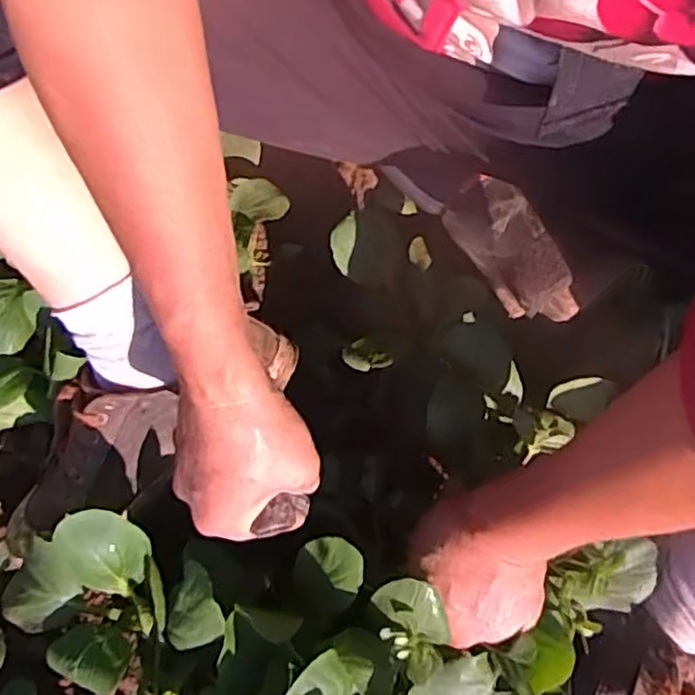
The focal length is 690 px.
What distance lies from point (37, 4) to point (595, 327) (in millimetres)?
411

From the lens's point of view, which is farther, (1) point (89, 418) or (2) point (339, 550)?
(1) point (89, 418)

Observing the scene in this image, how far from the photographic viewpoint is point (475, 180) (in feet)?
1.465

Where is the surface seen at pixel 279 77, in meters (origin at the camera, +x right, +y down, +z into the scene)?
(-0.034, -0.134, 0.345)

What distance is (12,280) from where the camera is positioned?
504 mm

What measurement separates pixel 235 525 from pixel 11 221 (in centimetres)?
20.9

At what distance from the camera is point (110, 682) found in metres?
0.405

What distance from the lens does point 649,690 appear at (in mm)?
410

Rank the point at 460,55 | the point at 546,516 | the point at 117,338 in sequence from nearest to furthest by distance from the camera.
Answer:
the point at 460,55 < the point at 546,516 < the point at 117,338

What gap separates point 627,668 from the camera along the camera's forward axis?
1.374 feet

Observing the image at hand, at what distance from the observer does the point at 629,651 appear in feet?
1.380

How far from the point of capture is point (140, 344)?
447 mm

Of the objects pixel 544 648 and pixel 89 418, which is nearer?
pixel 544 648

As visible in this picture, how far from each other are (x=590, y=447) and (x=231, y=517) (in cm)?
17.9

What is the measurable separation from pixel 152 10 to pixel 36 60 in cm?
4.8

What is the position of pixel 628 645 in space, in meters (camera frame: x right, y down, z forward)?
(0.171, 0.181, 0.421)

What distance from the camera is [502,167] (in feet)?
1.467

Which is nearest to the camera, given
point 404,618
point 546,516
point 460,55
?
point 460,55

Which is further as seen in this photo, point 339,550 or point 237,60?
point 339,550

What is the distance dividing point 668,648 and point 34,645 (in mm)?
418

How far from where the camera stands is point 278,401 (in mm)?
339

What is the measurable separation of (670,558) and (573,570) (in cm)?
5.6

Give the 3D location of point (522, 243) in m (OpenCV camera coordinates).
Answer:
(0.110, -0.066, 0.434)
